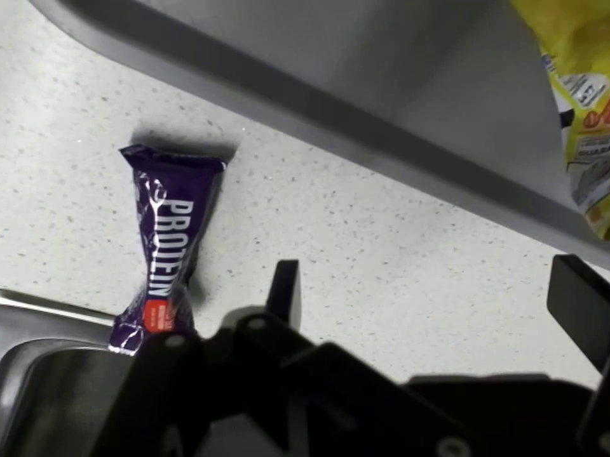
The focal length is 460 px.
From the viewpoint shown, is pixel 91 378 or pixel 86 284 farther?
pixel 91 378

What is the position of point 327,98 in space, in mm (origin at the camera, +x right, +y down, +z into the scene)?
(11, -60, 213)

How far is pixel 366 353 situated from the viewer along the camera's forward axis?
1.190 feet

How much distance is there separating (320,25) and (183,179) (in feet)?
0.316

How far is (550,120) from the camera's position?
0.223 m

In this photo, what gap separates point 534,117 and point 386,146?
0.077m

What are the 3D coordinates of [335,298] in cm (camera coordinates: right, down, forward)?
(2.1, 4.8, 31.7)

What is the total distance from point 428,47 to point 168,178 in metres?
0.134

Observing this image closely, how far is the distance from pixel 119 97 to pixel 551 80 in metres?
0.194

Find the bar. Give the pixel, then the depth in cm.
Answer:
(172, 216), 23.3 cm

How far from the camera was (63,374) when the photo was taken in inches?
15.21

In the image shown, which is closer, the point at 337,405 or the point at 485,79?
the point at 337,405

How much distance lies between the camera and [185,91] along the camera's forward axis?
0.697 ft

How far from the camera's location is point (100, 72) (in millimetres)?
209

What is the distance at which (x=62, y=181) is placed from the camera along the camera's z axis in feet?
0.814

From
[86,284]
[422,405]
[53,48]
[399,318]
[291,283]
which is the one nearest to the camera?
[422,405]

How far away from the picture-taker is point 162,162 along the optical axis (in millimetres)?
226

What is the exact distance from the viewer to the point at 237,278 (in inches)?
11.90
